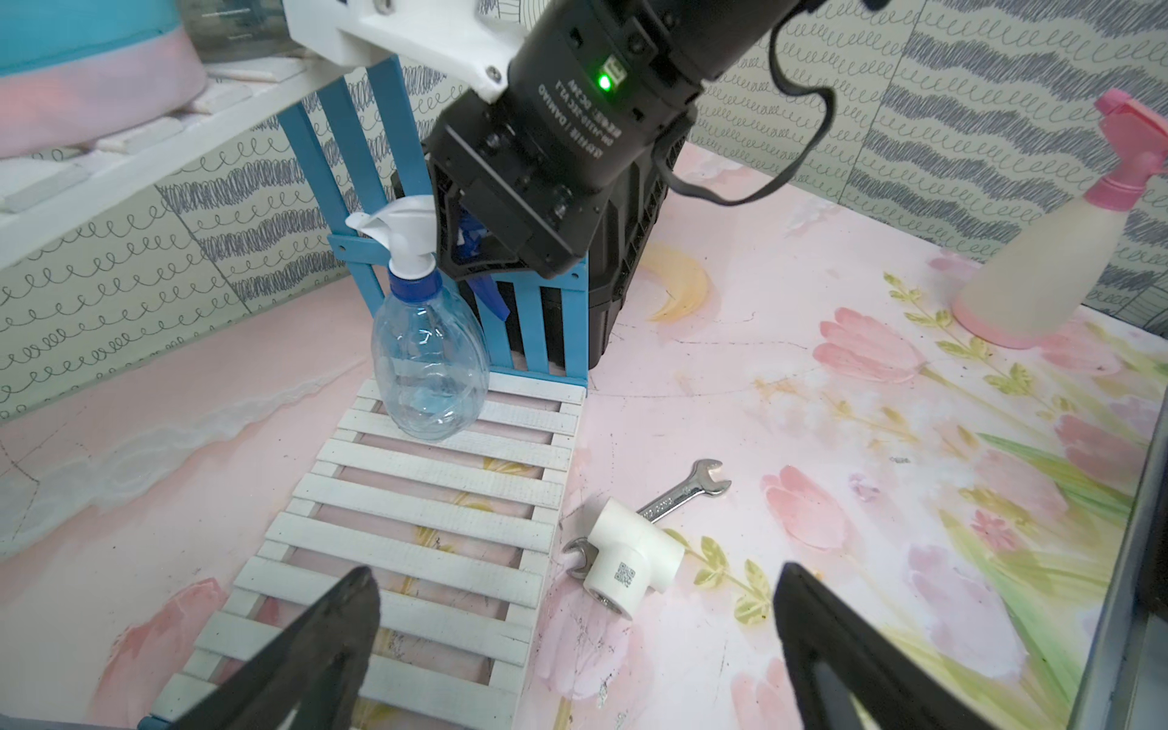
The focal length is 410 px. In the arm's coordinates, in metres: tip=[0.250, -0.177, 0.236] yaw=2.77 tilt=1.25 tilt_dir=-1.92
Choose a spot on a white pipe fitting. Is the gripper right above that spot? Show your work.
White pipe fitting: at (632, 555)
Spot straight below the gripper: (597, 714)
Gap right in the picture: about 0.026 m
Gap up in the picture: about 0.073 m
Picture right, in the arm's axes = (cos(yaw), sin(yaw)) = (cos(2.77), sin(2.77)) = (-0.932, 0.363)
Picture up, in the arm's axes = (-sin(yaw), cos(yaw)) = (-0.363, -0.932)
Move = gap right * picture right + gap up * picture up = 0.026 * (-0.932, 0.363) + 0.073 * (-0.363, -0.932) = (-0.051, -0.059) m
New position = tip + move = (0.250, -0.177) + (-0.051, -0.059) = (0.199, -0.236) m
Length of the move = sqrt((-0.051)^2 + (-0.059)^2) = 0.078 m
Lined up (within 0.02 m)? 0.078 >= 0.02, so no
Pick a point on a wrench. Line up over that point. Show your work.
Wrench: at (688, 490)
Spot straight below the gripper: (597, 714)
Gap right in the picture: about 0.080 m
Gap up in the picture: about 0.133 m
Picture right, in the arm's axes = (cos(yaw), sin(yaw)) = (cos(2.77), sin(2.77)) = (-0.932, 0.363)
Picture up, in the arm's axes = (-sin(yaw), cos(yaw)) = (-0.363, -0.932)
Move = gap right * picture right + gap up * picture up = 0.080 * (-0.932, 0.363) + 0.133 * (-0.363, -0.932) = (-0.123, -0.095) m
New position = tip + move = (0.250, -0.177) + (-0.123, -0.095) = (0.127, -0.272) m
Length of the move = sqrt((-0.123)^2 + (-0.095)^2) = 0.155 m
Already lined up (within 0.02 m)? 0.155 >= 0.02, so no
